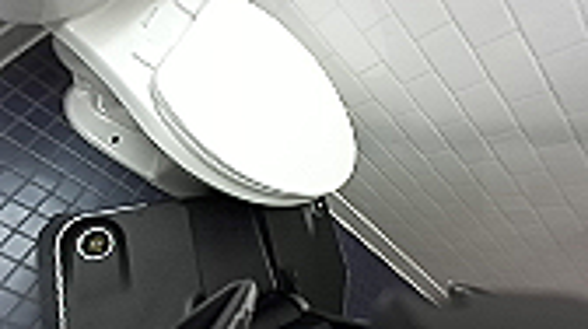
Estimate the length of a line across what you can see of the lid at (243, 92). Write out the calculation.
Actual size: about 41.6 cm
Endpoints: (178, 42), (348, 172)
Size in the image = sqrt((348 - 178)^2 + (172 - 42)^2) = 214 px
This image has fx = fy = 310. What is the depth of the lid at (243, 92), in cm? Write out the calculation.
Depth = focal length * actual size / size in the image = 310 * 41.6 / 214 = 60.3 cm
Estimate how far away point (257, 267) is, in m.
0.743
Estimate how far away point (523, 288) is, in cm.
118.8
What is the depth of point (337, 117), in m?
0.722
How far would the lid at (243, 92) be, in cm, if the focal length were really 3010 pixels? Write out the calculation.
Depth = focal length * actual size / size in the image = 3010 * 41.6 / 214 = 585.1 cm
